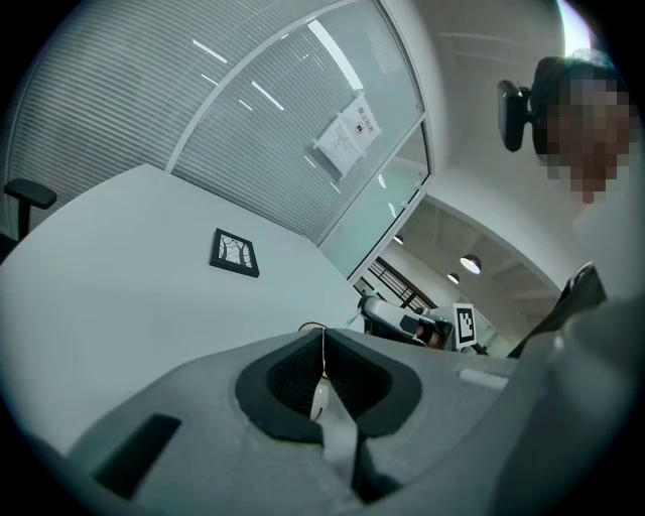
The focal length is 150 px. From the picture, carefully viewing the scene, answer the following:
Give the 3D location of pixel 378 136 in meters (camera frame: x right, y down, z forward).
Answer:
(0.398, -0.877, 0.907)

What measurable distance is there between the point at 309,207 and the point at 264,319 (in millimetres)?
877

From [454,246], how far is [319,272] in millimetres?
5698

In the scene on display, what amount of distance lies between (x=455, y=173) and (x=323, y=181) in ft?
7.065

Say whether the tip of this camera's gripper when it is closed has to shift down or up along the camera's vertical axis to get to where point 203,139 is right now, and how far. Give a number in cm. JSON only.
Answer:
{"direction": "up", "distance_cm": 54.6}

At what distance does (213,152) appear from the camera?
50.3 cm

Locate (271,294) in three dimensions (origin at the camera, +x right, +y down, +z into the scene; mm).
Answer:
(-117, 86, 326)

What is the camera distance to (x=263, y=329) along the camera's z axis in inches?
9.34

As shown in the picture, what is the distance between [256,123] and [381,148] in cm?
91.7

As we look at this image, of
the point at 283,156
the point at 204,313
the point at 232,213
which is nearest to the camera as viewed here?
the point at 204,313

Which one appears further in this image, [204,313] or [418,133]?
[418,133]

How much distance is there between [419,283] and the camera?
5292 millimetres

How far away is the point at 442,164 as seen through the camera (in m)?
1.645

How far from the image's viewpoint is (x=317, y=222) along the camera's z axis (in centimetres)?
113.4

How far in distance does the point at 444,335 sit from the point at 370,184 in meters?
1.230

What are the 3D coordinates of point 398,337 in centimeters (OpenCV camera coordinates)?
(9.8, 10.6, 17.4)

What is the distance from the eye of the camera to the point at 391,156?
1078mm

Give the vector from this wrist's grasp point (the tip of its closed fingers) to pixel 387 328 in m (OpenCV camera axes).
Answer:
(0.074, 0.039, 0.068)

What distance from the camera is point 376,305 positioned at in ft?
0.622

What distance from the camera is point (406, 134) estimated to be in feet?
3.331

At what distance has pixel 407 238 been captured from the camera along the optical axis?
546.3cm

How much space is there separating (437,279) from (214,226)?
21.667 ft

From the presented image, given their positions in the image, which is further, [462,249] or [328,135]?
[462,249]

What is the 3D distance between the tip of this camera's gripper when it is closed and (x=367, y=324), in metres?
0.118

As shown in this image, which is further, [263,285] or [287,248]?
[287,248]

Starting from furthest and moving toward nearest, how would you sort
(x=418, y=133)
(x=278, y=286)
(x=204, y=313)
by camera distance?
(x=418, y=133) → (x=278, y=286) → (x=204, y=313)

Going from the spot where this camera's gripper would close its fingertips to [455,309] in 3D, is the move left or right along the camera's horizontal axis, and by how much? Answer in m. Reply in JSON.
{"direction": "right", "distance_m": 0.182}
